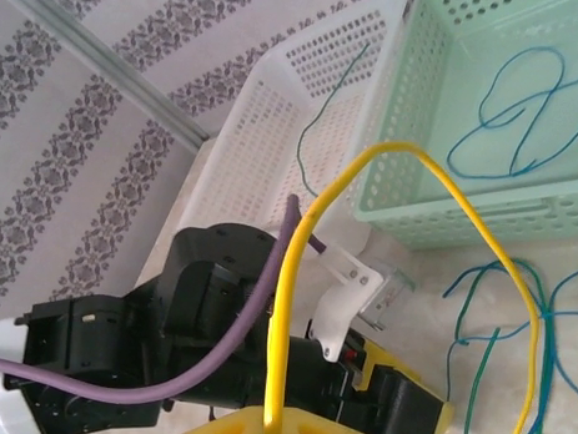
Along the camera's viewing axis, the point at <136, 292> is 0.339 m out.
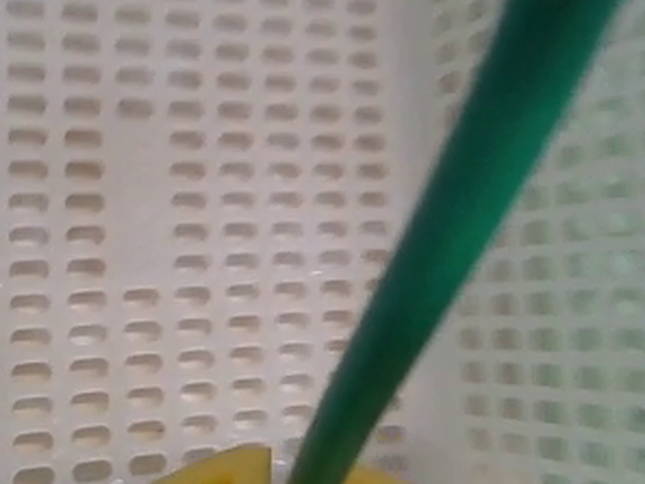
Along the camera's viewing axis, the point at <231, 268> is 0.265 m out.
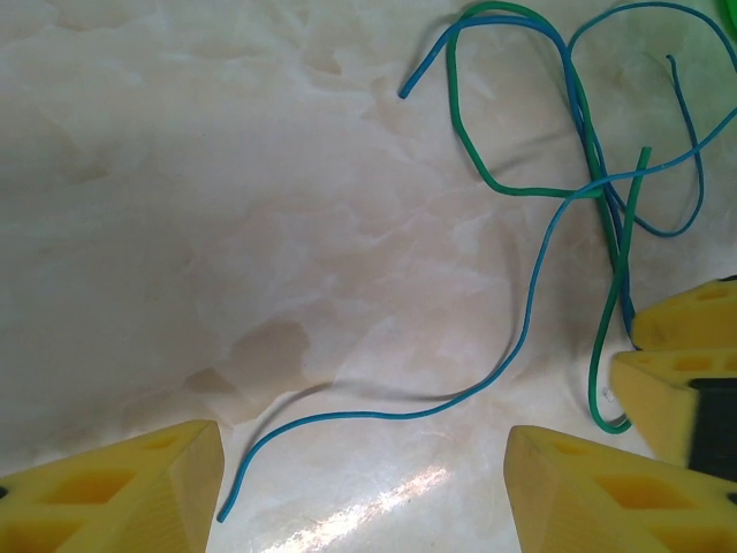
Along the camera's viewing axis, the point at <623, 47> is 0.225 m out.
